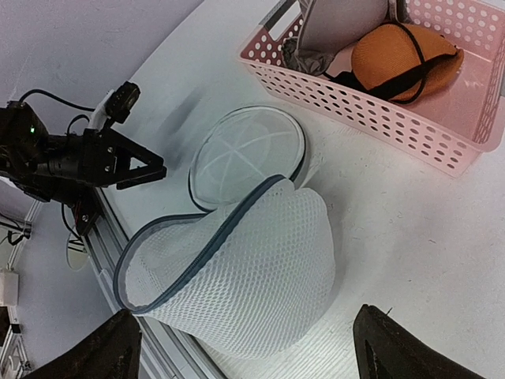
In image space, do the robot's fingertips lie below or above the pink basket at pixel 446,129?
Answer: Below
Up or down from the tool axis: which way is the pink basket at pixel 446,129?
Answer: Up
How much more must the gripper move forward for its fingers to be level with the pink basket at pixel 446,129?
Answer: 4.2 in
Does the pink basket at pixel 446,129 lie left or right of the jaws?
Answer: Right
